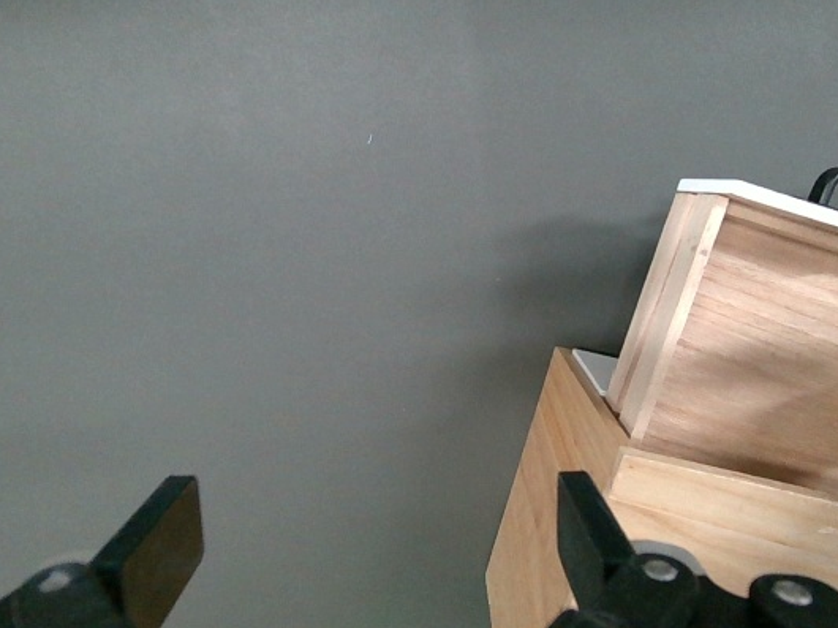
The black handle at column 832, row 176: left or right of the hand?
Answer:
I'd say right.
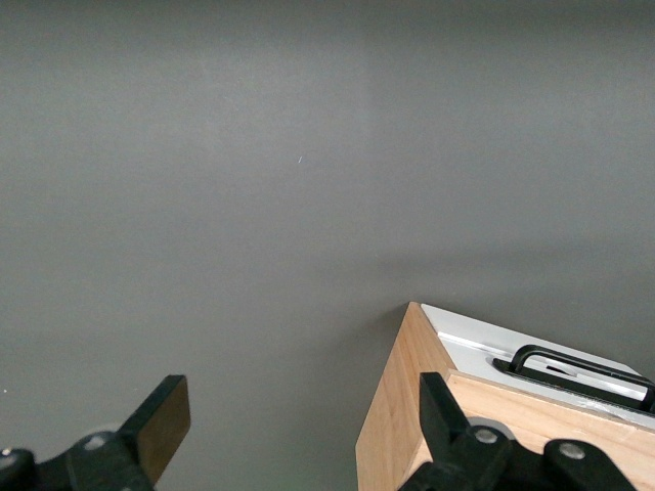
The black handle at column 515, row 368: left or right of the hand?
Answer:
I'd say right.
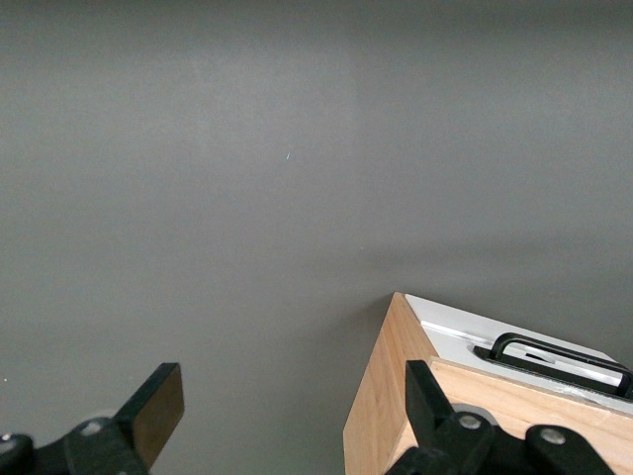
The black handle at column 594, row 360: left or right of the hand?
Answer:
I'd say right.
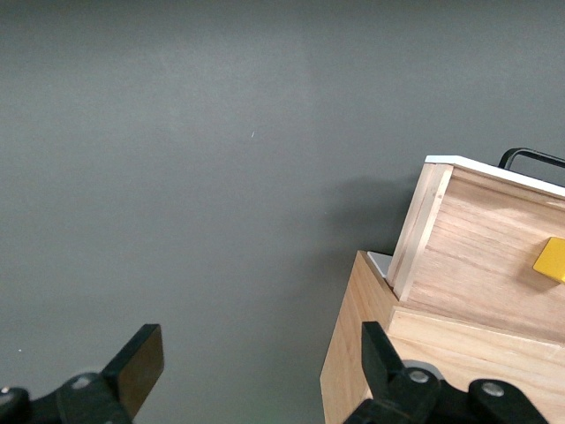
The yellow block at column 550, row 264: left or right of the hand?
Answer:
I'd say right.
